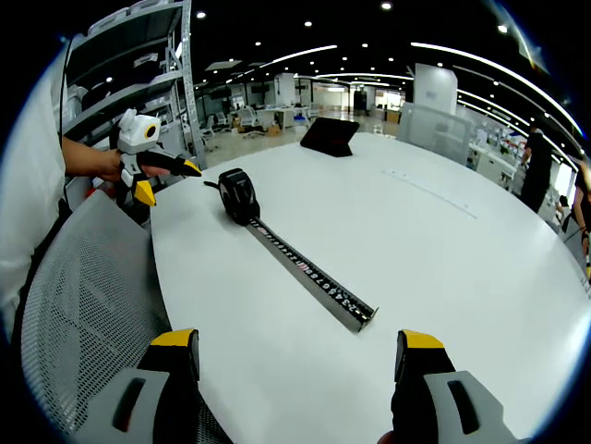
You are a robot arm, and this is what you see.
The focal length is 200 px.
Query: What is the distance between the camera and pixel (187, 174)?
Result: ~30.9 cm
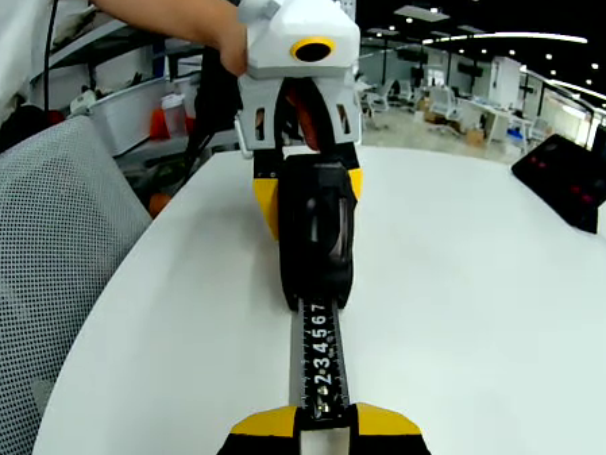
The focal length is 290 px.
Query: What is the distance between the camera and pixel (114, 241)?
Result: ~26.6 cm
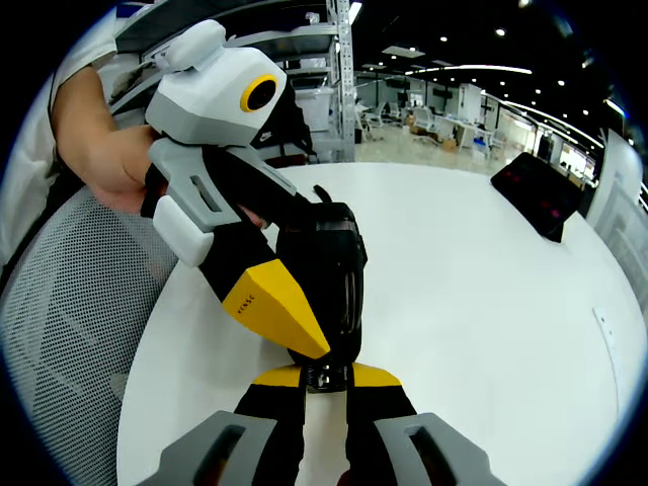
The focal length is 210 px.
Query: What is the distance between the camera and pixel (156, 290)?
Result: ~20.4 cm
